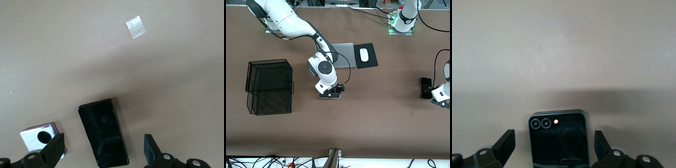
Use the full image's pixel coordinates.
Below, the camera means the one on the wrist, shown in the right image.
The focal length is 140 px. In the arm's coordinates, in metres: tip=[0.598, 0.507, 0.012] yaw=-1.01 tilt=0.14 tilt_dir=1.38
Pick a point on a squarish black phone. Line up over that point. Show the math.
Squarish black phone: at (558, 138)
Where the gripper would land: (556, 132)
Error right in the picture: about 0.003 m
Error up in the picture: about -0.007 m
Picture right, in the arm's axes = (cos(yaw), sin(yaw)) = (cos(-1.01), sin(-1.01)) = (0.532, -0.847)
Picture up, in the arm's axes = (-sin(yaw), cos(yaw)) = (0.847, 0.532)
Move = error right * picture right + error up * picture up = 0.003 * (0.532, -0.847) + (-0.007) * (0.847, 0.532) = (-0.004, -0.006) m
Goal = tip + move = (0.598, 0.507) + (-0.004, -0.006) = (0.594, 0.501) m
Distance to move = sqrt((-0.004)^2 + (-0.006)^2) = 0.007 m
Already lined up (within 0.02 m)? 0.007 < 0.02, so yes
